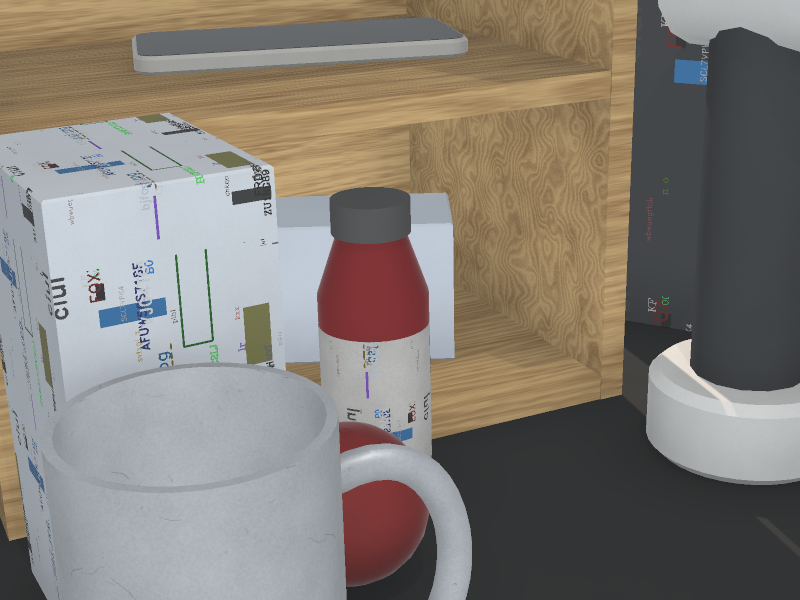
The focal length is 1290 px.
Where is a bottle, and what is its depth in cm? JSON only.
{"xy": [376, 317], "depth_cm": 47.0}
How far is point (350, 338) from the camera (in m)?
0.475
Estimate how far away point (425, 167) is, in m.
0.718
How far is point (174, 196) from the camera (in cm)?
35.6
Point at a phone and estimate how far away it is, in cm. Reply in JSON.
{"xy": [294, 45], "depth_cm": 56.7}
